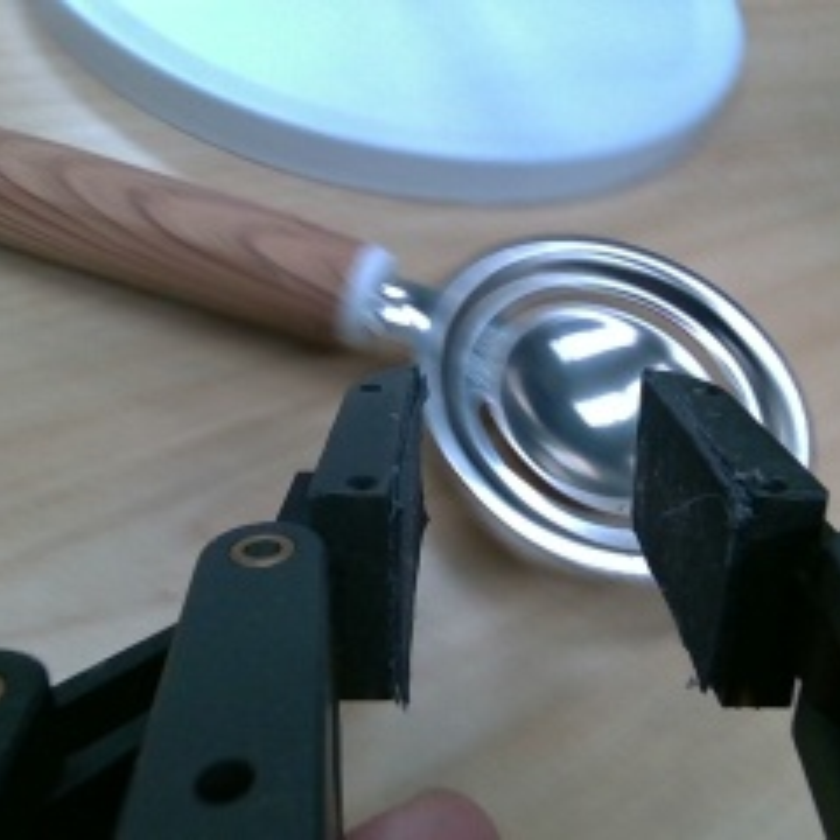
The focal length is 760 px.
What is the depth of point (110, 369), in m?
0.131
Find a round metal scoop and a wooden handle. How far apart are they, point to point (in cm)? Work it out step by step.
Round metal scoop: pixel (565, 313), depth ≈ 14.7 cm
Wooden handle: pixel (96, 215), depth ≈ 13.0 cm
Gap in the image plane ≈ 8.4 cm
Depth gap = 14.7 - 13.0 = 1.7 cm
Straight-line distance = √(gap in the image plane² + depth gap²) = √(8.4² + 1.7²) = 8.6 cm
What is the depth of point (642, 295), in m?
0.150
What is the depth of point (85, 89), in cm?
16.7
